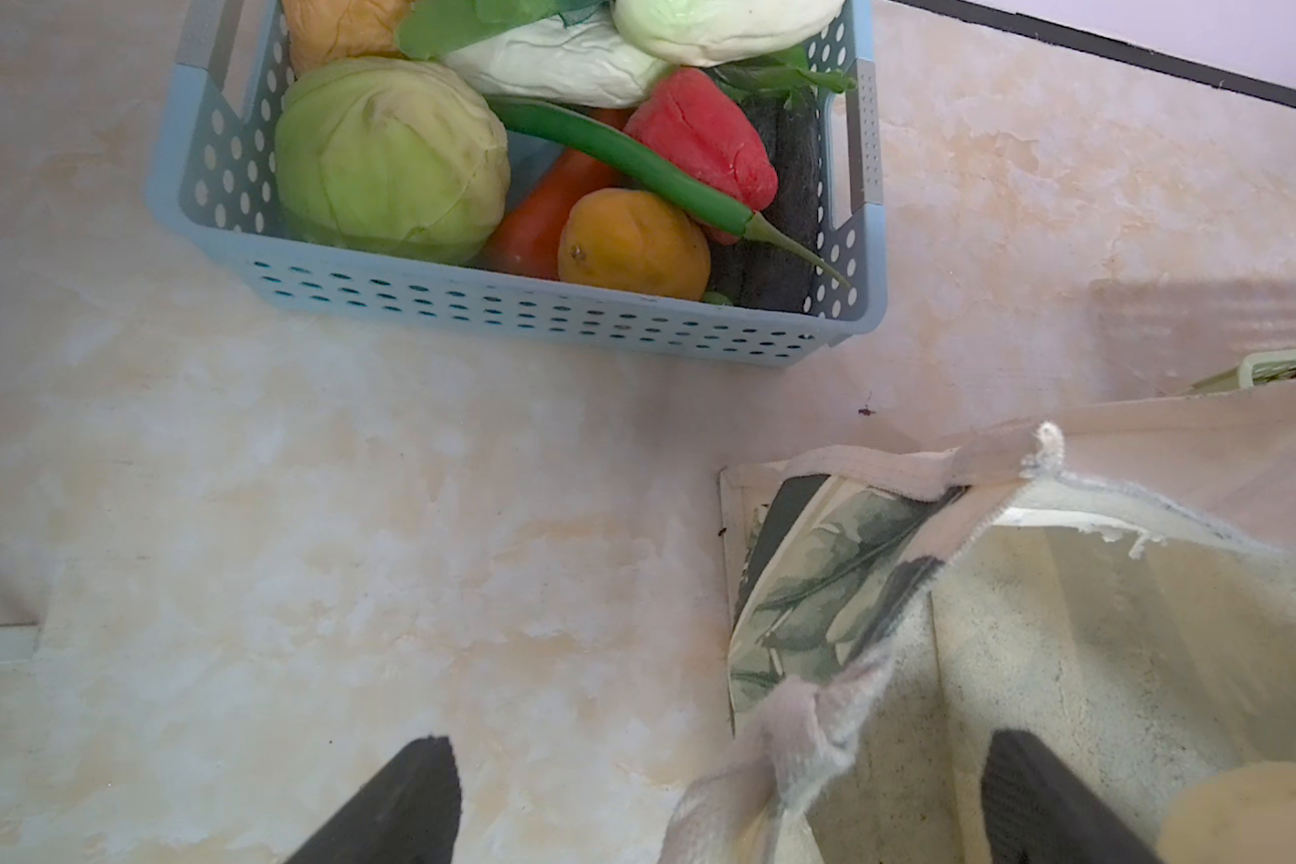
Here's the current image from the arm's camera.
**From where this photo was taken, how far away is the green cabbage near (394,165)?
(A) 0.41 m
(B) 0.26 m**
B

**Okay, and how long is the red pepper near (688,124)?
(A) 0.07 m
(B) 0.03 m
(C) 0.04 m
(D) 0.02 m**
A

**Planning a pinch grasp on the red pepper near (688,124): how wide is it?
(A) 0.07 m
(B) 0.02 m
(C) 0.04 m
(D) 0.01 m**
C

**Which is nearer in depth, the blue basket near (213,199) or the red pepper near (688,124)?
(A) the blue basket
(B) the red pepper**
A

